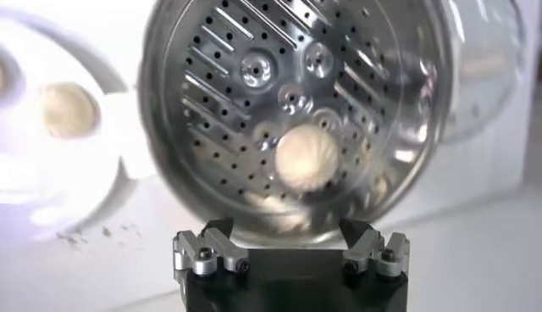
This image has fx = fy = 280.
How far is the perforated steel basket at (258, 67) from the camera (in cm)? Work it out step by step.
Physical size ~ 30.7 cm
Opposite edges: (144, 122), (443, 122)
Size in pixels = 443 - 144 = 299 px
Depth = focal length * physical size / size in pixels = 280 * 30.7 / 299 = 28.7 cm
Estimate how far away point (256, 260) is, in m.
0.156
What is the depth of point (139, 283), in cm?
50.4
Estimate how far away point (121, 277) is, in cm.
49.4
